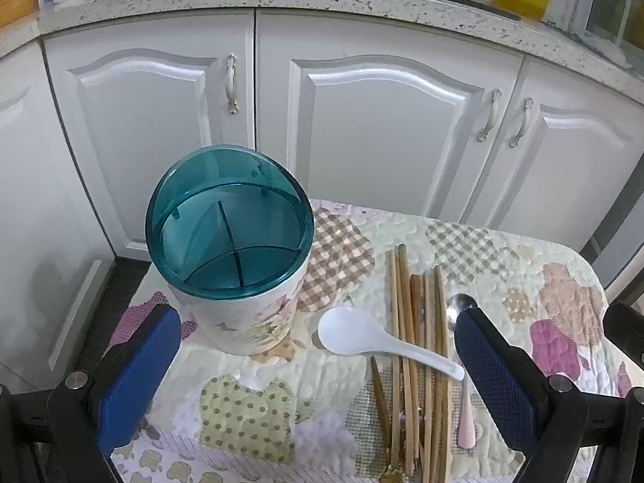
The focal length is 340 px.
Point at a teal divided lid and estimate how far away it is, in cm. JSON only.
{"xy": [229, 224], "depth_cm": 28.1}
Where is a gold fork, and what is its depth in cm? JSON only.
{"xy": [386, 440], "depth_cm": 23.4}
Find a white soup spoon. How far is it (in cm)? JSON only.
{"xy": [377, 343], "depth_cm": 30.3}
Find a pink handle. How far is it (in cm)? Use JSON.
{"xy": [466, 428], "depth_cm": 23.8}
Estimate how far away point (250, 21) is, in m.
0.453
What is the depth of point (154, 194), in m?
0.232
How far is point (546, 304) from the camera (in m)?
0.340
